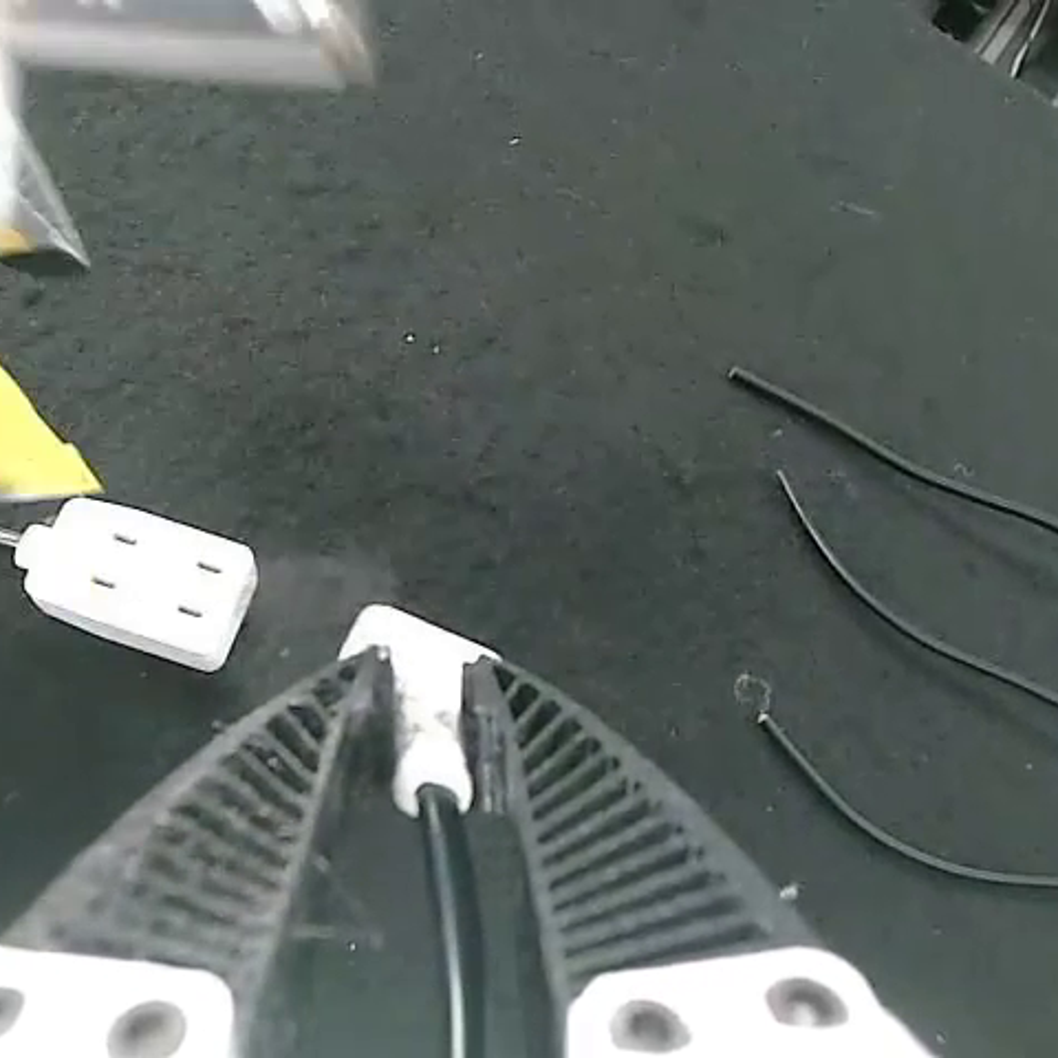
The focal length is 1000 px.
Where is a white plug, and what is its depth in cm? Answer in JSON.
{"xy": [155, 585], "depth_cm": 24.5}
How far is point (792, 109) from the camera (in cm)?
35.4
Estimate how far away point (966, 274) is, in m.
0.344
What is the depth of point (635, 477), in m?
0.293
